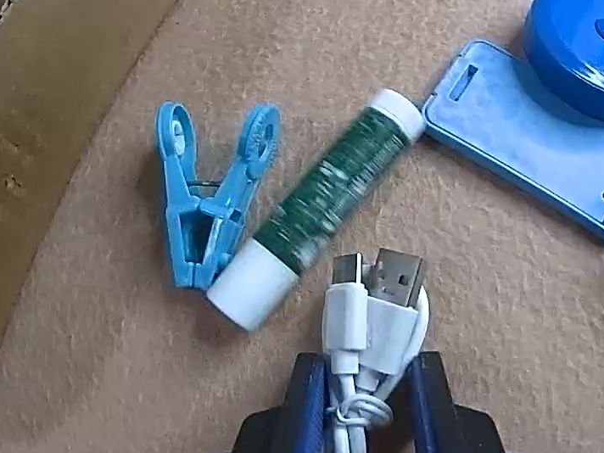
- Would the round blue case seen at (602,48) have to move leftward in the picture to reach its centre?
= yes
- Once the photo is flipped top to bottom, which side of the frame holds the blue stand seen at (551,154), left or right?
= right
